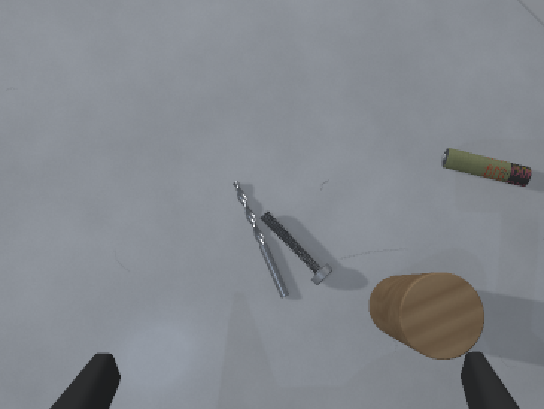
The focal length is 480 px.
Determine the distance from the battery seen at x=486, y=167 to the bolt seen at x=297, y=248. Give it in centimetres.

~10.4 centimetres.

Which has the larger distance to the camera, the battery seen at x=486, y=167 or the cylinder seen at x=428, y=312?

The battery.

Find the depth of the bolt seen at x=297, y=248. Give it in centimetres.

~23.1 centimetres.

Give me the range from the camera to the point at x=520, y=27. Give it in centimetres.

~25.2 centimetres.

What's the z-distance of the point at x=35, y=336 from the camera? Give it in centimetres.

~23.9 centimetres.

